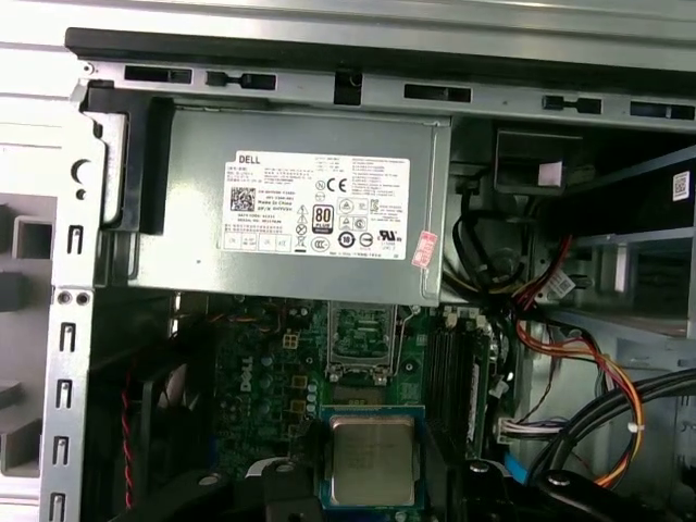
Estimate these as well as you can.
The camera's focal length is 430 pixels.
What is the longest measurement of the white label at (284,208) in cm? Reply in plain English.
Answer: The overall length of the white label at (284,208) works out to 7.7 centimetres.
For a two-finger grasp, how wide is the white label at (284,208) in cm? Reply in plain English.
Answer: From the image, the width of the white label at (284,208) is estimated at 4.2 centimetres.
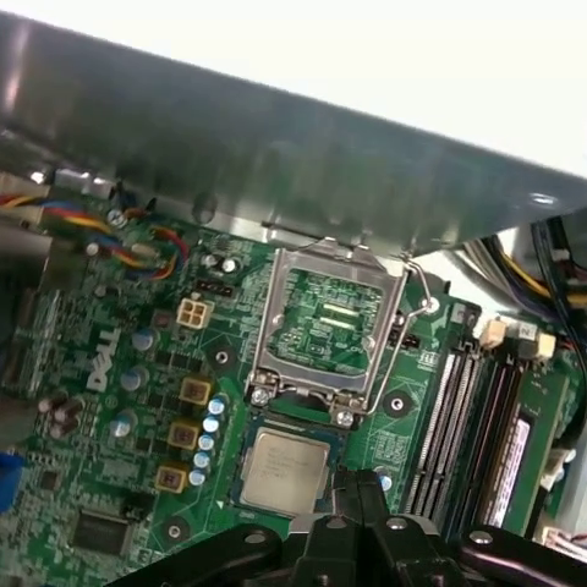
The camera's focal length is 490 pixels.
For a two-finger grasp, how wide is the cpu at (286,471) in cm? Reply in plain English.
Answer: From the image, the width of the cpu at (286,471) is estimated at 3.3 centimetres.
